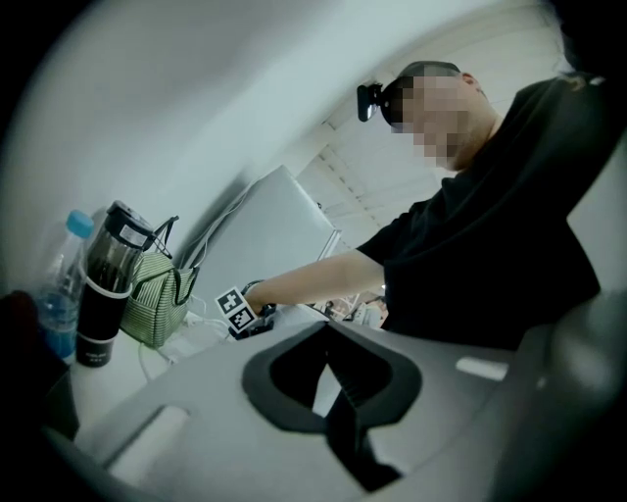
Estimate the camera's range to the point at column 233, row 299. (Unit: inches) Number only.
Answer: 12.2
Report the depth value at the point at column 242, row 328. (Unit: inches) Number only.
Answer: 12.6
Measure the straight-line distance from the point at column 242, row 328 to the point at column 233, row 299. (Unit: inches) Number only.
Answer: 3.2
